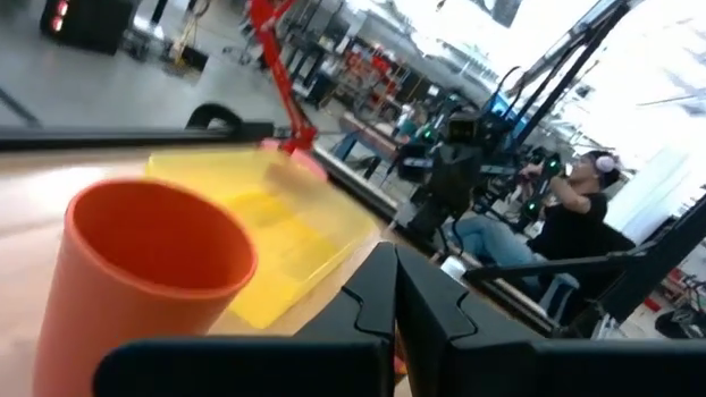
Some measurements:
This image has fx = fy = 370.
lens-to-point at (240, 260) distance - 8.2 in
lens-to-point at (250, 166) distance - 19.8 in
lens-to-point at (475, 55) distance - 172.6 in
lens-to-point at (32, 362) distance - 8.2 in
